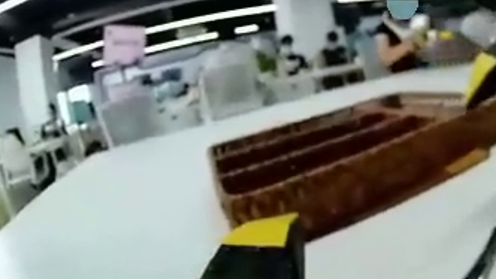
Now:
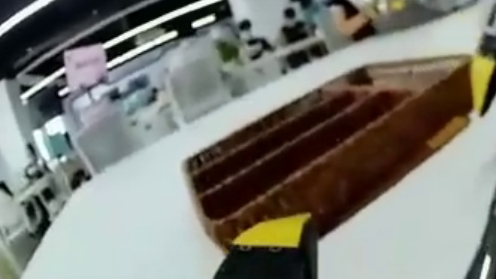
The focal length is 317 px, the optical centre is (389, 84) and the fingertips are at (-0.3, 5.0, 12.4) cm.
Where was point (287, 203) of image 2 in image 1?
[304, 195]
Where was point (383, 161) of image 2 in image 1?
[400, 177]
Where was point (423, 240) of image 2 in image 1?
[424, 251]
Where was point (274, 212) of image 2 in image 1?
[291, 199]
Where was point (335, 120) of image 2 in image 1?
[362, 133]
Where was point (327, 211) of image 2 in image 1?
[340, 211]
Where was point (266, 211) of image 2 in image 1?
[284, 196]
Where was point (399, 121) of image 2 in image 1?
[423, 142]
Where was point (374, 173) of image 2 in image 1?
[389, 187]
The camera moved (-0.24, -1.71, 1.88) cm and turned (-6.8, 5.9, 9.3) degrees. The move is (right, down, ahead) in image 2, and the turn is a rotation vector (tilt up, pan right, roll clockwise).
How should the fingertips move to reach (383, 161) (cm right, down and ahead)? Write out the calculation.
Same point in image 1: (400, 177)
Lens distortion: small
Without the rotation = (400, 177) rotated by (6.8, -5.9, -9.3) degrees = (379, 137)
Shift in y = 137 - 161 = -24 px
Pixels from centre = 137 - 84 = 53 px
Depth = (focal length · move down - pixels from centre · move ahead) / shift = (317 · (-1.71) - 53 · 1.88) / (-24) = (-542.07 - 99.64) / (-24) = -641.71 / (-24) = 26.7 cm
Right of the camera ≈ -0.5 cm
Down from the camera ≈ 6.7 cm
From the fingertips = (right, down, depth) - fingertips = (-0.5, 6.7, 26.7) - (-0.3, 5.0, 12.4) = (-0.2, 1.7, 14.3) cm
Is that point where the fingertips would close? no
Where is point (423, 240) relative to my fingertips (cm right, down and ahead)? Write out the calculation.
Same point in image 1: (424, 251)
Lens distortion: large, but it has little effect on this depth
Without the rotation = (424, 251) rotated by (6.8, -5.9, -9.3) degrees = (412, 200)
Shift in y = 200 - 240 = -40 px
Pixels from centre = 200 - 84 = 116 px
Depth = (focal length · move down - pixels from centre · move ahead) / shift = (317 · (-1.71) - 116 · 1.88) / (-40) = (-542.07 - 218.08) / (-40) = -760.15 / (-40) = 19.0 cm
Right of the camera ≈ 2.2 cm
Down from the camera ≈ 10.3 cm
From the fingertips = (right, down, depth) - fingertips = (2.2, 10.3, 19.0) - (-0.3, 5.0, 12.4) = (2.5, 5.3, 6.6) cm
Is that point where the fingertips would close? no
